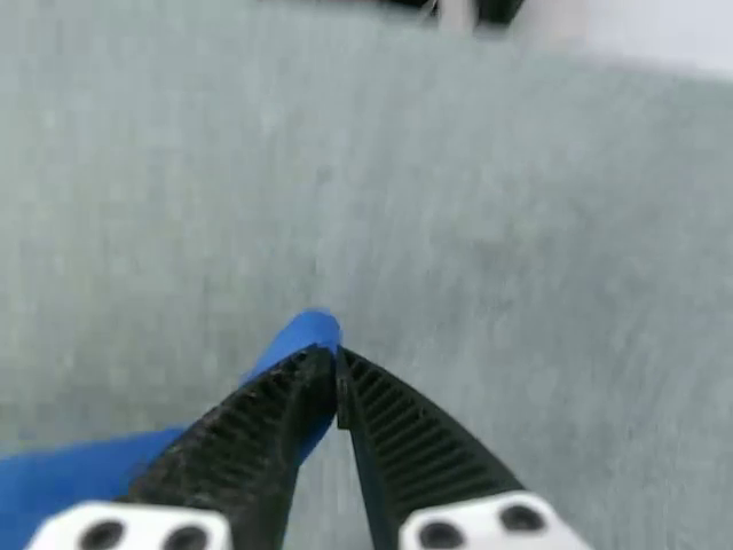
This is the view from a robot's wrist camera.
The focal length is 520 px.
The camera is separated from the counter near (515, 172) by 342 millimetres.
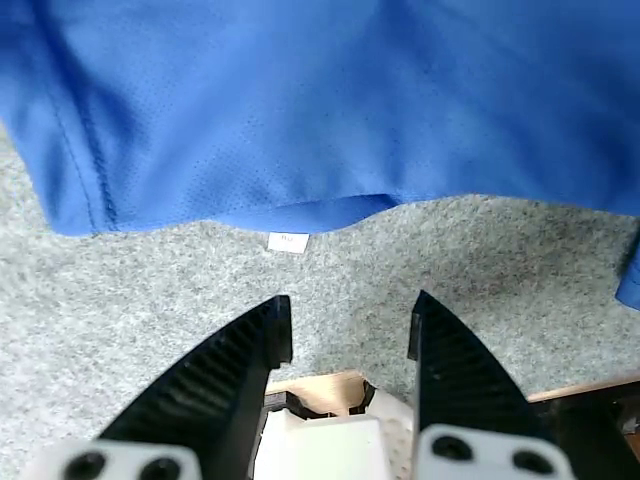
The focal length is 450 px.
The camera is separated from the small white tag near (289, 242) by 164 millimetres.
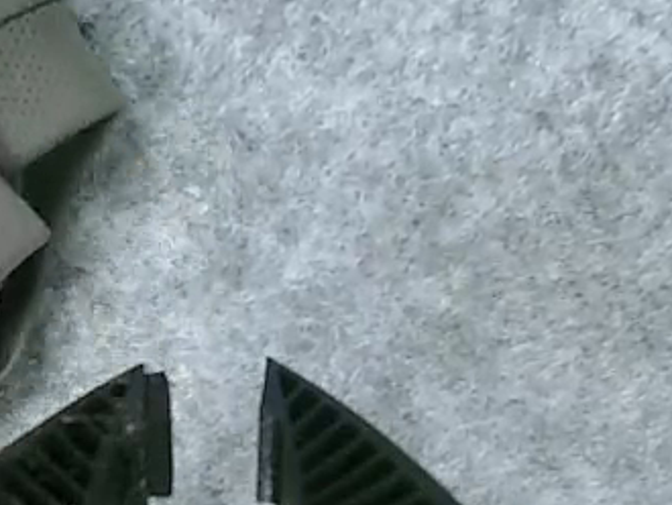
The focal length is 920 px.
The camera is separated from the point at (550, 243) by 178 millimetres.
